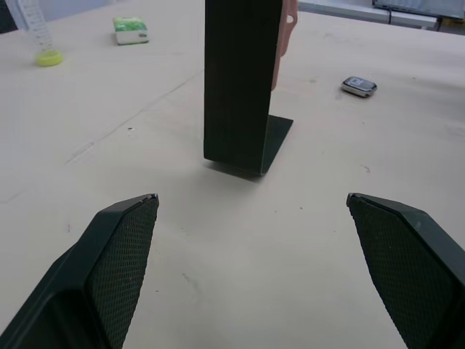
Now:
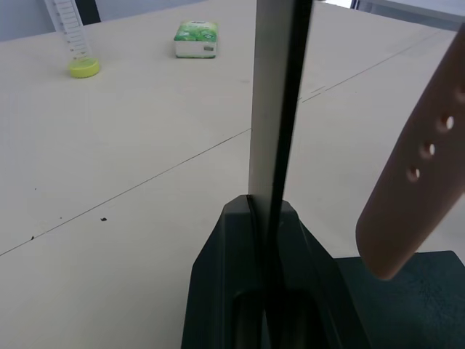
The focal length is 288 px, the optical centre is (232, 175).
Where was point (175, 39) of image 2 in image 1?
[116, 31]
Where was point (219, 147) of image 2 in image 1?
[181, 87]
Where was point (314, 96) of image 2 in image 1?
hidden
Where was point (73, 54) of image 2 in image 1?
[39, 47]
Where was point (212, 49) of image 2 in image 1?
[145, 35]
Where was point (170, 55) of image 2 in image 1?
[113, 44]
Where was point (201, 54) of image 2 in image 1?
[137, 40]
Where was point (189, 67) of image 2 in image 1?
[133, 50]
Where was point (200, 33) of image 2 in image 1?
[133, 24]
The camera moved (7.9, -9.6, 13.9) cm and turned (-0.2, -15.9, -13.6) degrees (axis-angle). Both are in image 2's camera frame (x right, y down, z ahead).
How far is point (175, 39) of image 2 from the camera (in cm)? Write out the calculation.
In image 1: (116, 31)
Lens distortion: small
With the camera's turn undone = (116, 31) rotated by (0.2, 15.9, 13.6) degrees = (235, 24)
Disparity in x = 235 - 175 = 60 px
Pixels from centre = 235 - 232 = 3 px
Depth = (focal length × move right - pixels from centre × move ahead) / disparity = (288 × 7.9 - 3 × 13.9) / 60 = (2275.2 - 41.7) / 60 = 2233.5 / 60 = 37.2 cm
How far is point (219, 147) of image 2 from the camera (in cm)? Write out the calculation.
In image 1: (181, 87)
Lens distortion: small
With the camera's turn undone = (181, 87) rotated by (0.2, 15.9, 13.6) degrees = (283, 86)
Disparity in x = 283 - 219 = 64 px
Pixels from centre = 283 - 232 = 51 px
Depth = (focal length × move right - pixels from centre × move ahead) / disparity = (288 × 7.9 - 51 × 13.9) / 64 = (2275.2 - 708.9) / 64 = 1566.3 / 64 = 24.5 cm
